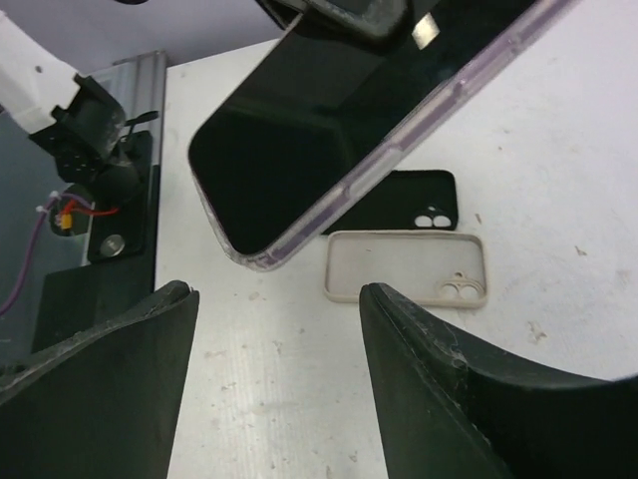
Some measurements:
How far into the scene is the point at (528, 176), counting from the camera, in cm? Digits only. 46.8
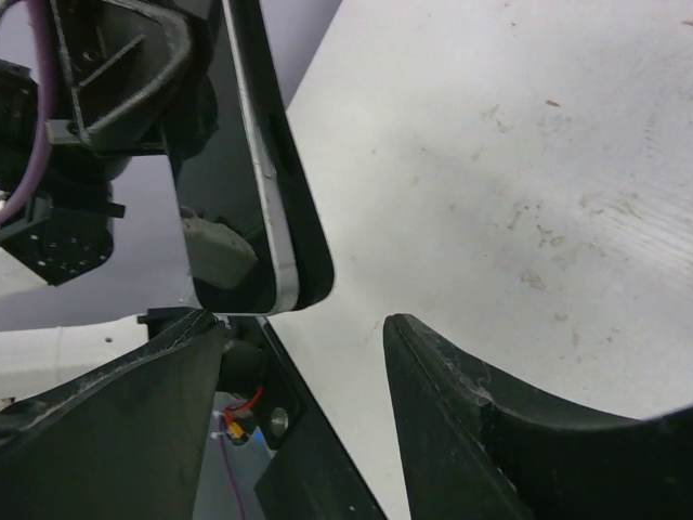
How far into the scene is the point at (31, 313), counting from the camera, in cm? Digits only. 70.3
